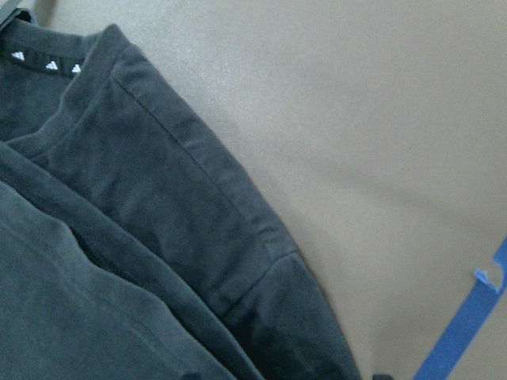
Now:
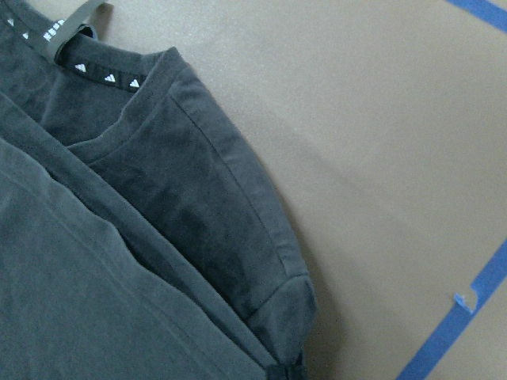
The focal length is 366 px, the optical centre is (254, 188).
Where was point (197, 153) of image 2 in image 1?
[149, 139]
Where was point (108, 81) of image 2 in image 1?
[50, 69]
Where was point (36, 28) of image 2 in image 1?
out of view
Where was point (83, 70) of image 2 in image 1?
[21, 58]
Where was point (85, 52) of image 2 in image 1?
[22, 39]
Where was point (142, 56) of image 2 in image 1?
[83, 38]
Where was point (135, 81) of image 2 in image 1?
[76, 66]
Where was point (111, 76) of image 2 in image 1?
[52, 63]
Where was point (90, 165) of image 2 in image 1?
[33, 160]
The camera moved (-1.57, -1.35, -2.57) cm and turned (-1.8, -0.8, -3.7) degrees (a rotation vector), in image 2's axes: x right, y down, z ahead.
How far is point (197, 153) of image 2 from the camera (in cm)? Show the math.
Same point in image 1: (149, 139)
Lens distortion: small
Without the rotation = (149, 139) rotated by (1.8, 0.8, 3.7) degrees = (158, 121)
Parallax in x = 158 - 197 = -39 px
Pixels from centre = 158 - 254 = -96 px
Depth = (focal length * move right - pixels from centre * move ahead) / parallax = (366 * (-1.57) - (-96) * (-2.57)) / (-39) = (-574.62 - 246.72) / (-39) = -821.34 / (-39) = 21.1 cm
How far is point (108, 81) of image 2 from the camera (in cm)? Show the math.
Same point in image 1: (50, 69)
Lens distortion: small
Without the rotation = (50, 69) rotated by (1.8, 0.8, 3.7) degrees = (63, 44)
Parallax in x = 63 - 108 = -45 px
Pixels from centre = 63 - 254 = -191 px
Depth = (focal length * move right - pixels from centre * move ahead) / parallax = (366 * (-1.57) - (-191) * (-2.57)) / (-45) = (-574.62 - 490.87) / (-45) = -1065.49 / (-45) = 23.7 cm
